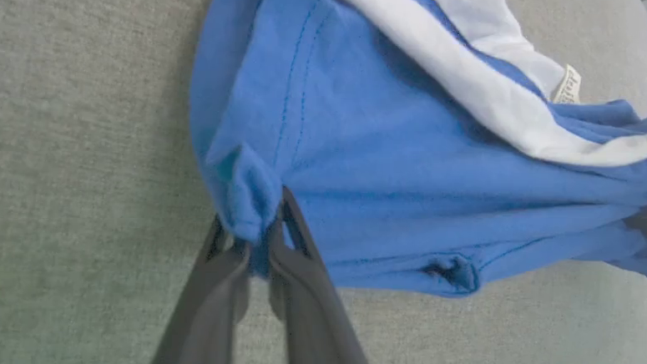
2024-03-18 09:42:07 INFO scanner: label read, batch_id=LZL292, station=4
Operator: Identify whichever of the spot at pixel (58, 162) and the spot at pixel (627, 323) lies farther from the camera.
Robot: The spot at pixel (627, 323)
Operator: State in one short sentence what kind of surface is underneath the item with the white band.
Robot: The item with the white band is on a greyish, woven-looking surface.
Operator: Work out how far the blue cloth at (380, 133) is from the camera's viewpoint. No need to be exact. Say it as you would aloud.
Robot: One hundred seventy-two millimetres
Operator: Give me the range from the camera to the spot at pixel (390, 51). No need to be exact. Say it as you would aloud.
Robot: One hundred eighty-one millimetres
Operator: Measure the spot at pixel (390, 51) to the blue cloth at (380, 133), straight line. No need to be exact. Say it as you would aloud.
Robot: Thirty-eight millimetres
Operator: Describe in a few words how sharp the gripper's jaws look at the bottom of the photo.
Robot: Blurry and out of focus
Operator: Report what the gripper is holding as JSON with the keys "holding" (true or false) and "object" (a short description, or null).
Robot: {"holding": true, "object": "blue fabric"}
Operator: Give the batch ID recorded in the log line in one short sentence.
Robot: The batch ID is LZL292.
